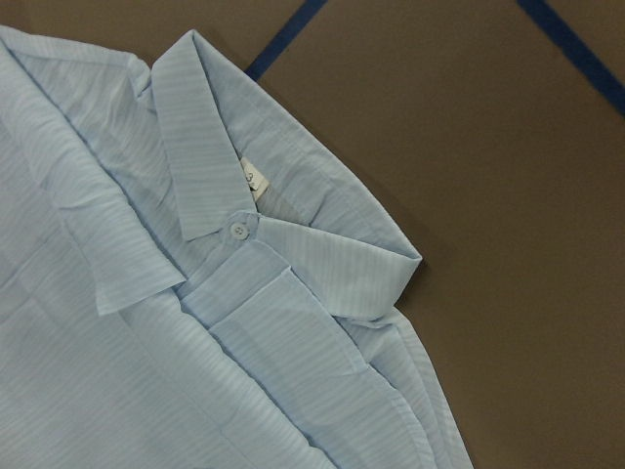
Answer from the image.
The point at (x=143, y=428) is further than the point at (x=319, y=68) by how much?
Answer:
By about 0.087 meters.
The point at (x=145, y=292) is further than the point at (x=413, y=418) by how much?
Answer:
By about 0.050 meters.
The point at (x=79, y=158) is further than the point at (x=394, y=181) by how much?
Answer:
By about 0.069 meters.
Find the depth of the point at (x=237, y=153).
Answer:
That's 0.291 meters.
